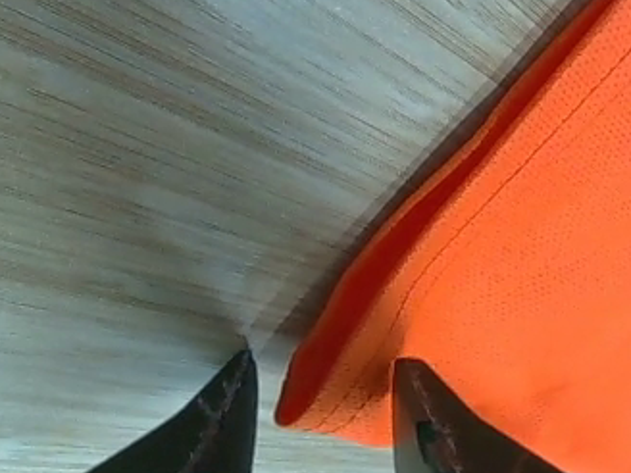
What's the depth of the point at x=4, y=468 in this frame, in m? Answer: I'd estimate 0.140 m.
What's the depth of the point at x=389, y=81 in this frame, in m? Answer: I'd estimate 0.121 m.
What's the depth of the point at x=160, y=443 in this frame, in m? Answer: I'd estimate 0.097 m.
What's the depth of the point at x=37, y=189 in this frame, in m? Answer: I'd estimate 0.107 m.
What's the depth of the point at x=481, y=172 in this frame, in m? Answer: I'd estimate 0.131 m.
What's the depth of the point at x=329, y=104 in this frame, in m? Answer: I'd estimate 0.119 m.
